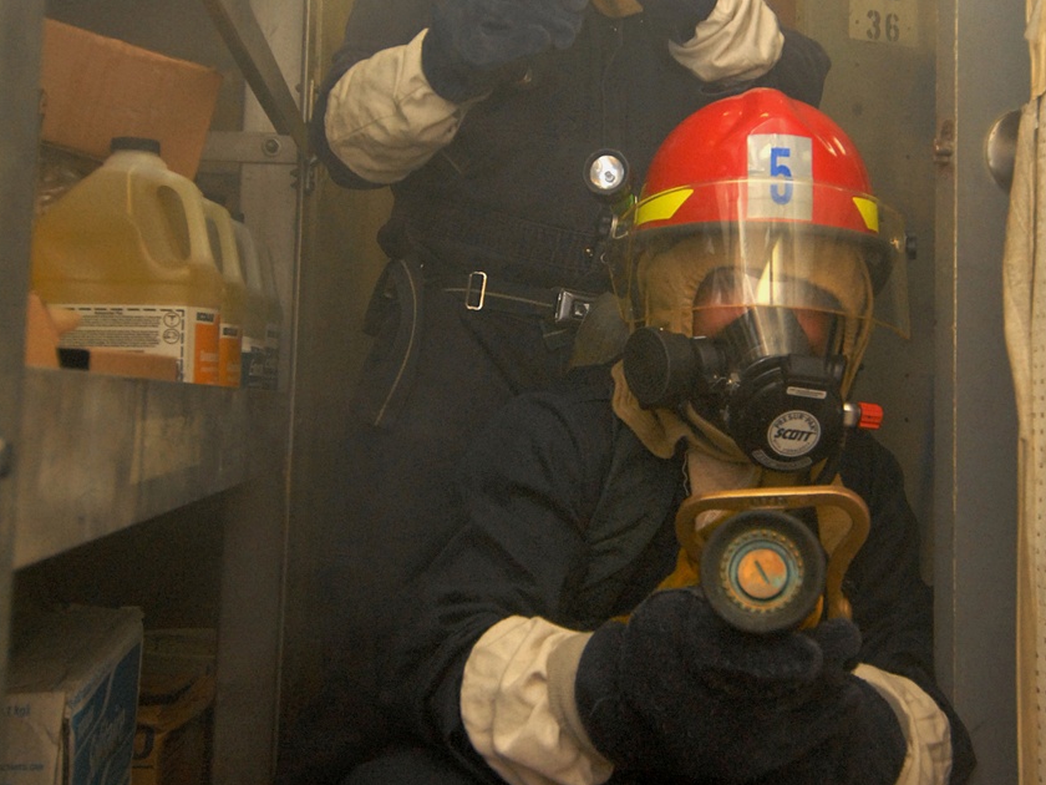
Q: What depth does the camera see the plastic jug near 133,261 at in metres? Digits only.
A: 1.33
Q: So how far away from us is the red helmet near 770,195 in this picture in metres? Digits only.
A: 1.47
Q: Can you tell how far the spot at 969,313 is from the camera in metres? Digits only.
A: 1.32
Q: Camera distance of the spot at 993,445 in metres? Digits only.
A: 1.33
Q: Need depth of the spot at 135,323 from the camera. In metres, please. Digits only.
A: 1.32
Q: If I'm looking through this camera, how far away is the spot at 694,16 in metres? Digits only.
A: 1.71
